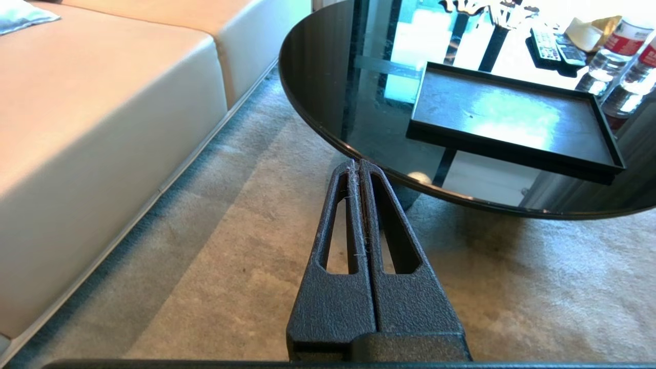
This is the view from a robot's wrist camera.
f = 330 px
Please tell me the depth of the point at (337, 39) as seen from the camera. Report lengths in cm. 85.6
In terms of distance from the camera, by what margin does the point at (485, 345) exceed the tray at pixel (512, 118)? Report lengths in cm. 14.7
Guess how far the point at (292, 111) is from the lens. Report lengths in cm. 140.5
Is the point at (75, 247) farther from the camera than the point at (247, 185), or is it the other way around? point at (247, 185)
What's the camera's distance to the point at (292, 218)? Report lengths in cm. 102.5
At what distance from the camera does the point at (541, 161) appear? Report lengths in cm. 57.1
